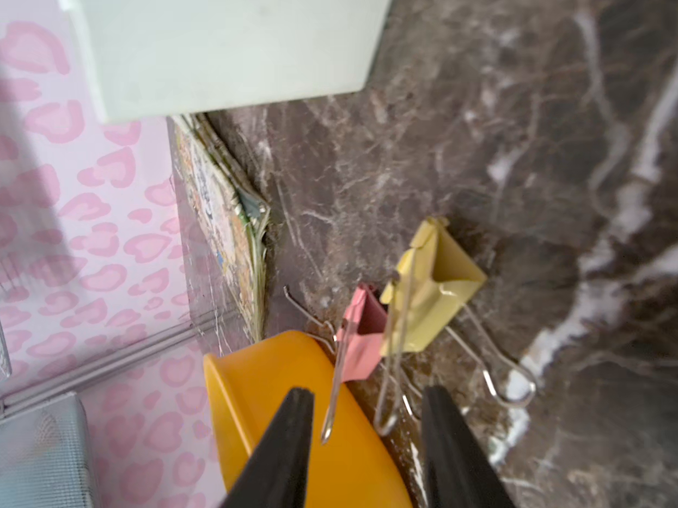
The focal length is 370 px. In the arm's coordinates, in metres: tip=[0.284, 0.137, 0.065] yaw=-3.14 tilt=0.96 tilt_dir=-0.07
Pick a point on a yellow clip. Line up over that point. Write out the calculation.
Yellow clip: at (450, 277)
Going straight down, the gripper lands at: (493, 325)
Offset right in the picture ≈ -0.009 m
Offset up in the picture ≈ 0.018 m
Picture right, in the arm's axes = (cos(yaw), sin(yaw)) = (cos(-3.14), sin(-3.14)) = (-1.000, -0.002)
Picture up, in the arm's axes = (-sin(yaw), cos(yaw)) = (0.002, -1.000)
Move = offset right * picture right + offset up * picture up = -0.009 * (-1.000, -0.002) + 0.018 * (0.002, -1.000) = (0.009, -0.018) m
New position = tip + move = (0.284, 0.137) + (0.009, -0.018) = (0.293, 0.119) m
Length of the move = sqrt(0.009^2 + (-0.018)^2) = 0.02012 m
Lined up to begin with (within 0.02 m)? 0.02012 >= 0.02, so no
